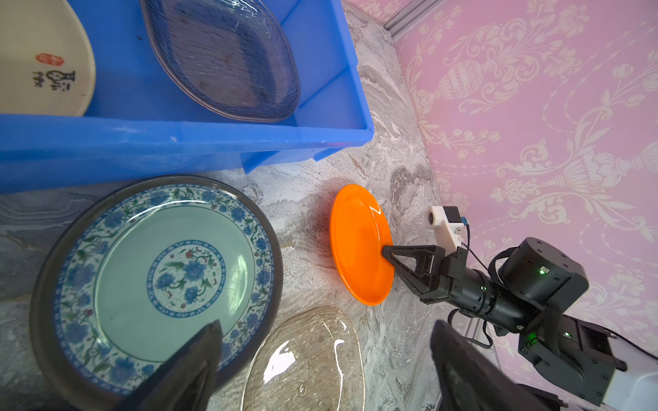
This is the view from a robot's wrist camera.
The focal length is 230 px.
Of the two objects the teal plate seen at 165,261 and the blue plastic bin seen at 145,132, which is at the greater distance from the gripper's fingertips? The teal plate
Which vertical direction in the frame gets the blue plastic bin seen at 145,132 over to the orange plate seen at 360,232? Down
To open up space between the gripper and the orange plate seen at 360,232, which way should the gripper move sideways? Left
